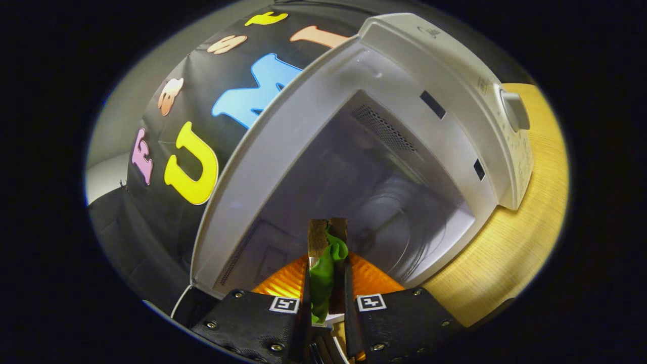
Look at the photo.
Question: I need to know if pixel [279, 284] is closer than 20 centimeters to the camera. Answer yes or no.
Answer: yes

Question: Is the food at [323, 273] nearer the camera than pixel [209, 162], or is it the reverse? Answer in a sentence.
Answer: Of the food at [323, 273] and pixel [209, 162], the camera is closer to the food at [323, 273].

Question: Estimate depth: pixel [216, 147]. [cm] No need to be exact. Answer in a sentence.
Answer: Pixel [216, 147] is at a depth of 46 centimeters.

